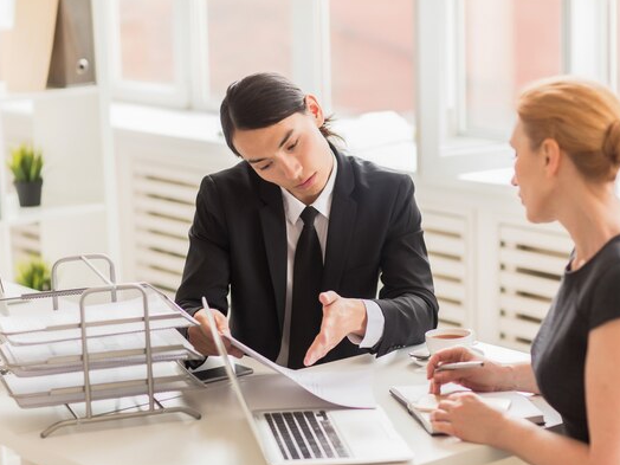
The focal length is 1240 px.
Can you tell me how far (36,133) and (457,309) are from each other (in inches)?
61.2

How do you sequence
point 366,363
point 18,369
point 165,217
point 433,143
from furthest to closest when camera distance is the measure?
point 165,217 > point 433,143 > point 366,363 > point 18,369

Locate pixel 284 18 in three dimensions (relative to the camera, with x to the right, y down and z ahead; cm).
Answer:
(-10, -84, 489)

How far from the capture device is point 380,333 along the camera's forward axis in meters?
2.28

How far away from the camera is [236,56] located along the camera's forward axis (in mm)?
5170

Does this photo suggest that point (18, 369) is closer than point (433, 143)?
Yes

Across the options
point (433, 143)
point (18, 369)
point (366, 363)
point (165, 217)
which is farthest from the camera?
point (165, 217)

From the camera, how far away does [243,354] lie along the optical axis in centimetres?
229

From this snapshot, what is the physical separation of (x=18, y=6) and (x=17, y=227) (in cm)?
199

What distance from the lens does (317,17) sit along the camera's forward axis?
15.2 ft

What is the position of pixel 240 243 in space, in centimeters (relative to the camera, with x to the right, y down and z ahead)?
(-14, 2, 252)

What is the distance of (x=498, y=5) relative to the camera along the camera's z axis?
3.97 m

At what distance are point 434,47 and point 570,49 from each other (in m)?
0.41

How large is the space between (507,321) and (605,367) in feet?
6.71

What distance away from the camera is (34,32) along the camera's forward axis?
3898 millimetres

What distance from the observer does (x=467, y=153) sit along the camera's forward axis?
3852mm

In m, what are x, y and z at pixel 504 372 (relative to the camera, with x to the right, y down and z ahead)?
(0.32, 0.23, 2.06)

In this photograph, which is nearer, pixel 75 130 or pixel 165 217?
pixel 75 130

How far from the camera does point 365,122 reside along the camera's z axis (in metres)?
4.34

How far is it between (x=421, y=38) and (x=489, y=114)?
0.45 m

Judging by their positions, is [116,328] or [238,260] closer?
[116,328]

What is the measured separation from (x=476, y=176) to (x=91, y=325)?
2.11 meters

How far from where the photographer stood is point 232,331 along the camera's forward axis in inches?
103
